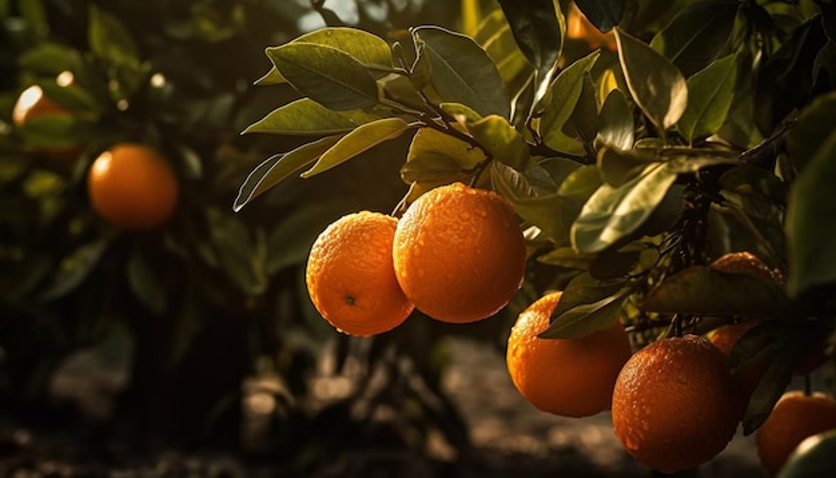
**Question:** I'd like to know the width of the orange at pixel (460, 253). Answer in cm. Number only.
**Answer:** 7

**Question:** Can you estimate how long the green leaf at pixel (719, 295) is, in cm? Number only.
**Answer:** 8

**Question:** Tell me the distance from the viewpoint to the green leaf at pixel (719, 295). Answer in cm. Number only.
**Answer:** 77

**Question:** From the camera, how far is the orange at pixel (460, 253), in cm? Number only.
**Answer:** 78

